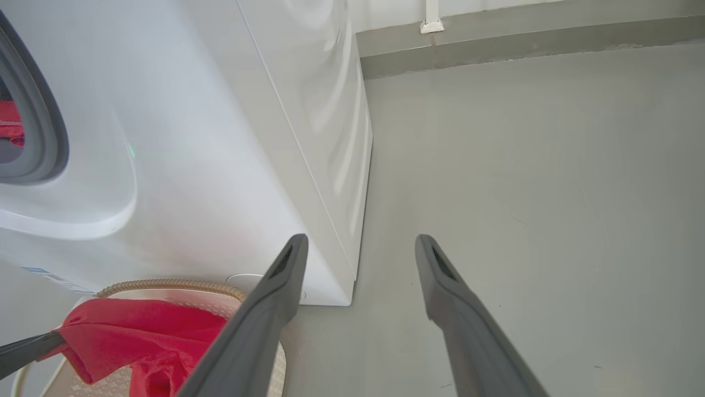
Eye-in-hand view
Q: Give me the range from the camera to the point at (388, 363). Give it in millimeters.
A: 359 mm from the camera.
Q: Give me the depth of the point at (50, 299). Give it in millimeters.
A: Approximately 574 mm.
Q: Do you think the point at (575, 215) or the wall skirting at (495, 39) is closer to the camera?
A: The point at (575, 215), I think.
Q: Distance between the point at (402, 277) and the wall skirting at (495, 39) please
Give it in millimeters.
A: About 738 mm.
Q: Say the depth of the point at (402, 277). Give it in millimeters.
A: Estimated at 431 mm.
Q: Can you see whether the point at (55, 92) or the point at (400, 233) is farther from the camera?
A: Looks like the point at (400, 233).
